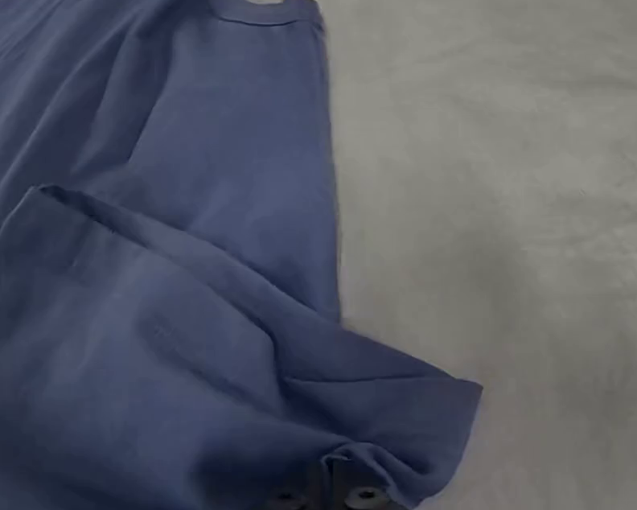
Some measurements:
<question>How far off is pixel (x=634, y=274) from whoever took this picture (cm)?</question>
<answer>Roughly 11.3 centimeters from the viewpoint.</answer>
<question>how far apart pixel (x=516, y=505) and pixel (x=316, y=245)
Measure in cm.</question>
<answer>Close to 9.5 centimeters.</answer>
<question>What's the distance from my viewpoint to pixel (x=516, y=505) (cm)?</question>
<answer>Approximately 9.9 centimeters.</answer>
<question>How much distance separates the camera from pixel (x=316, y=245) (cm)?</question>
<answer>It's 14.2 centimeters away.</answer>
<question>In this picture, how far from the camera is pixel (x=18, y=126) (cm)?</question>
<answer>Pixel (x=18, y=126) sits about 20.8 centimeters away.</answer>
